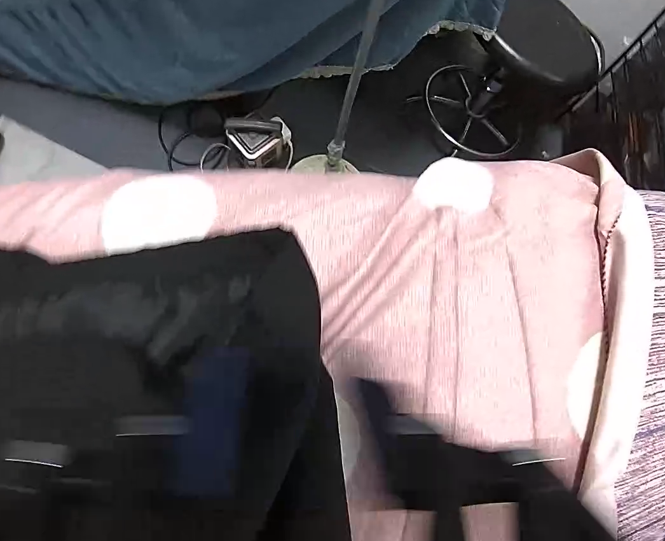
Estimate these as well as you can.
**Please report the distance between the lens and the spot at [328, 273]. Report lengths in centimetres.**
21.4 cm

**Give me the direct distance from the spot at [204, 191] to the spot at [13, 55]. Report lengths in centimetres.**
110.9 cm

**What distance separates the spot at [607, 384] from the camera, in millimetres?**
188 mm

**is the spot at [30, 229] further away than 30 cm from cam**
no

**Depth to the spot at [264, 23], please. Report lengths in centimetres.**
49.9 cm

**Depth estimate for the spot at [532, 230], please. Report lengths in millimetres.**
226 mm

